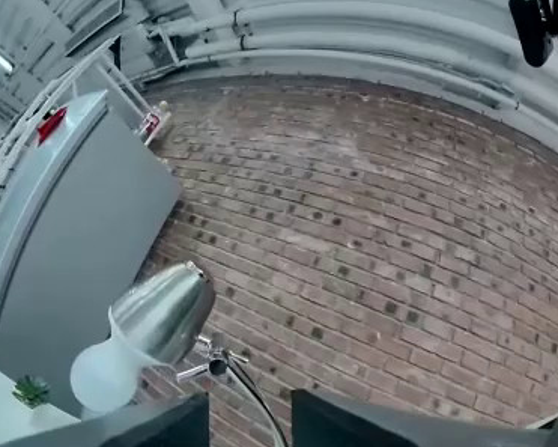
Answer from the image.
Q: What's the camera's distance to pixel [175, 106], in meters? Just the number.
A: 1.640
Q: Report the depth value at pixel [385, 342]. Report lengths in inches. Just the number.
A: 26.0
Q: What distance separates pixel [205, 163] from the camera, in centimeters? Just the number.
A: 122.2
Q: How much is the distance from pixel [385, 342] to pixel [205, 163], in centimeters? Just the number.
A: 118.6
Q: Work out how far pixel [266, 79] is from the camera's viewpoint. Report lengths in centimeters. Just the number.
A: 152.0
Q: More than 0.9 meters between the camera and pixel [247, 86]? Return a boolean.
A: true
